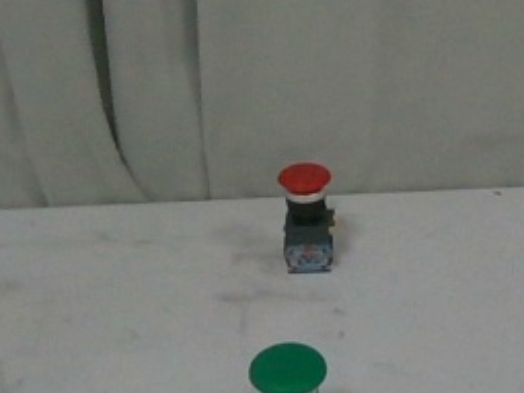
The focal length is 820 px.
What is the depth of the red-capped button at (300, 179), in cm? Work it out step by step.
Actual span ~ 3.7 cm
Edges: (278, 179), (329, 179)
Span in the image = 329 - 278 = 51 px
Depth = focal length * actual span / span in the image = 820 * 3.7 / 51 = 59.5 cm
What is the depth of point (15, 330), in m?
0.56
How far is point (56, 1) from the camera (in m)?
0.58
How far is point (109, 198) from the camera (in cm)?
70.5
